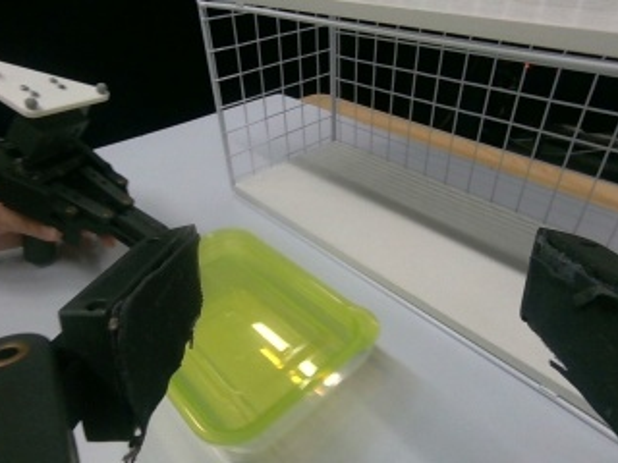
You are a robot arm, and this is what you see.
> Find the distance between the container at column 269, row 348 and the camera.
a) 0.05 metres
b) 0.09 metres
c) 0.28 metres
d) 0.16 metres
c
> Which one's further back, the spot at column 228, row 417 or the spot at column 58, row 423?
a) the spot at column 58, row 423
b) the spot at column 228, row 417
b
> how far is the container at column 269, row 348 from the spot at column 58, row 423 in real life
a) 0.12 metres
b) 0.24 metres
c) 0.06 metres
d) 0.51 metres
b
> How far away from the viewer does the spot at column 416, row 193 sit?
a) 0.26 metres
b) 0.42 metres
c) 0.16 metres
b
